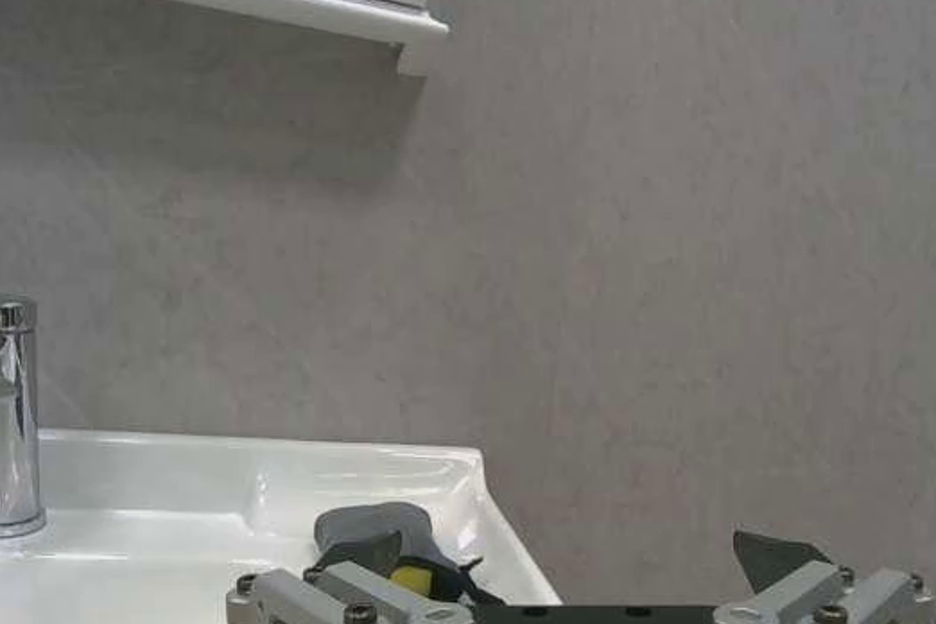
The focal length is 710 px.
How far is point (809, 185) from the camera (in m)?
0.817
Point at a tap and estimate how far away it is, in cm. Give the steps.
Position in the image: (0, 420)
Edges: (7, 296), (7, 537)
Apparent span = 537 - 296 = 241 px
True span ≈ 19.5 cm
Distance from the camera = focal length * true span / apparent span = 710 * 19.5 / 241 = 57.4 cm
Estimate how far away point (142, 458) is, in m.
0.640
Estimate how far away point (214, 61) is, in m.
0.628
